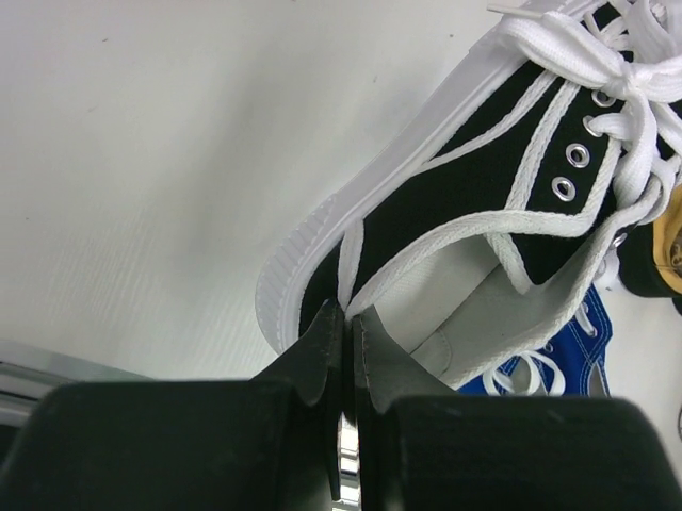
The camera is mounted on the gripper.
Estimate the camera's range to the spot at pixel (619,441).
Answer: approximately 3.0 cm
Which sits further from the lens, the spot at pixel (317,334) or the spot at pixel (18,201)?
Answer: the spot at pixel (18,201)
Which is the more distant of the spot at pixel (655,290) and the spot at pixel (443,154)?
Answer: the spot at pixel (655,290)
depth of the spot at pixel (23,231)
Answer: approximately 26.6 cm
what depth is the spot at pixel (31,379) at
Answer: approximately 26.6 cm
